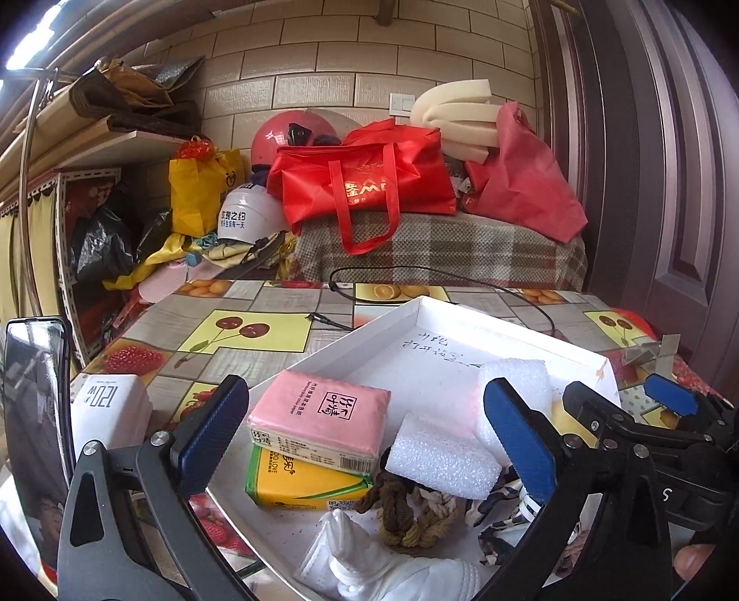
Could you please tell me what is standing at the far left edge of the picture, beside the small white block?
A smartphone
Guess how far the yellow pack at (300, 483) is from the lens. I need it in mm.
126
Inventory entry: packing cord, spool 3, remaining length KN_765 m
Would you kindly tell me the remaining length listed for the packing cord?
The remaining length listed for the packing cord is KN_765 m.
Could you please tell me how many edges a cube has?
A cube has twelve edges.
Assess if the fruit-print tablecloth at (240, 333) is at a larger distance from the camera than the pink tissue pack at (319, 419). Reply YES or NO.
YES
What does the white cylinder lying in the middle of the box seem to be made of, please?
Plastic foam
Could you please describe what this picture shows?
A gripper with blue pads is held over a shallow white box of assorted small items on a patterned table, with bags and helmets piled up against a tiled wall behind it.
